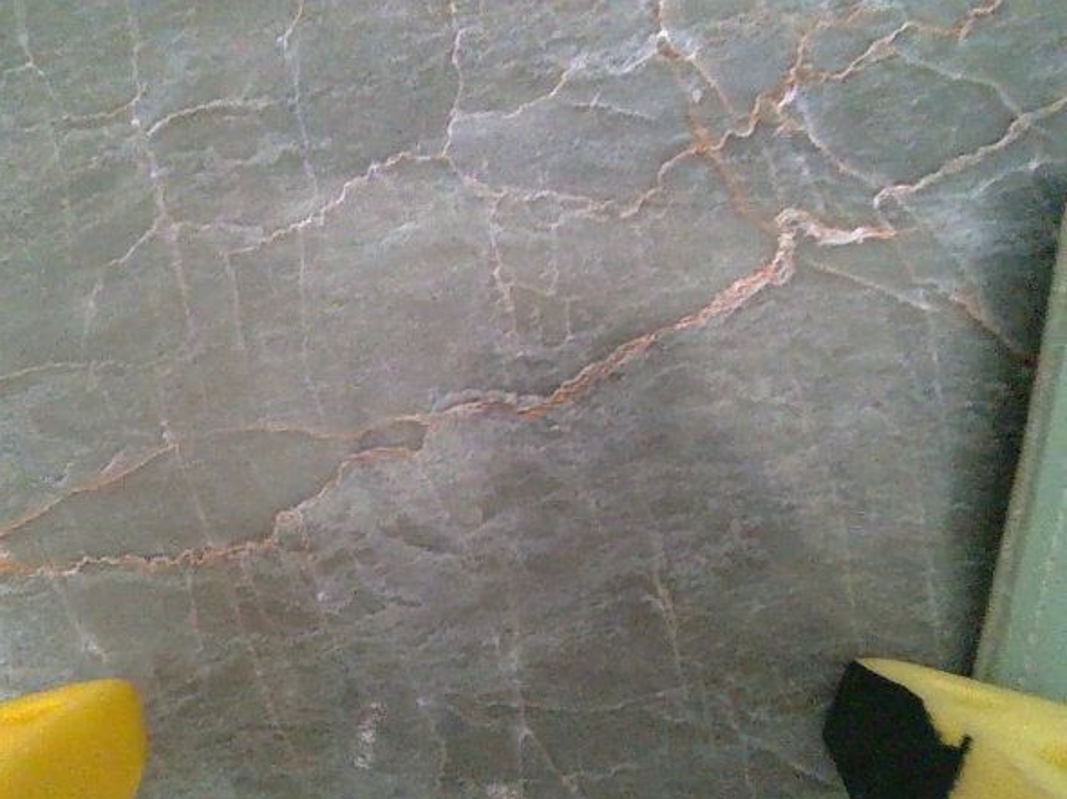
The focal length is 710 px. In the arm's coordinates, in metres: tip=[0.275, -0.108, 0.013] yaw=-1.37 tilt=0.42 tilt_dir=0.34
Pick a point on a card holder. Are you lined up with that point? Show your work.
Card holder: pixel (1040, 543)
Going straight down, the gripper lands at: (491, 682)
Offset right in the picture ≈ 0.070 m
Offset up in the picture ≈ 0.019 m
Picture right, in the arm's axes = (cos(yaw), sin(yaw)) = (cos(-1.37), sin(-1.37)) = (0.199, -0.980)
Picture up, in the arm's axes = (-sin(yaw), cos(yaw)) = (0.980, 0.199)
Move = offset right × picture right + offset up × picture up = 0.070 × (0.199, -0.980) + 0.019 × (0.980, 0.199) = (0.033, -0.065) m
New position = tip + move = (0.275, -0.108) + (0.033, -0.065) = (0.308, -0.173) m
Length of the move = √(0.033² + (-0.065)²) = 0.073 m
Lined up (within 0.02 m)? 0.073 ≥ 0.02, so no
